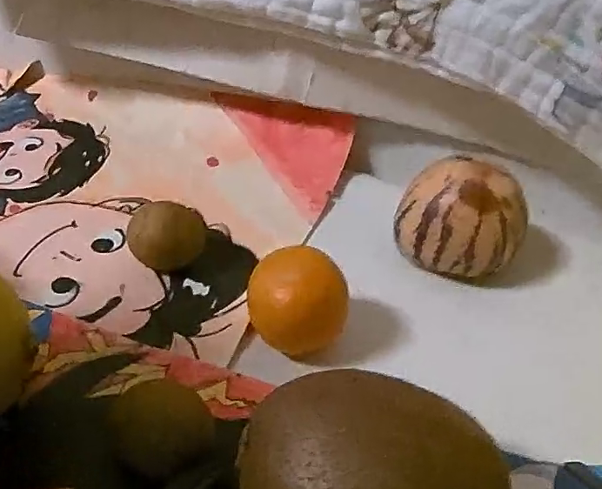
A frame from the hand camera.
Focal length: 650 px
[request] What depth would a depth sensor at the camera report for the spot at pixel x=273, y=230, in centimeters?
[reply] 27 cm
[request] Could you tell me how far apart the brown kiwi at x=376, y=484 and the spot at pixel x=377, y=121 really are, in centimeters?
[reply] 21 cm
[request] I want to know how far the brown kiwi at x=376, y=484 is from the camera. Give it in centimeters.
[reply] 12 cm
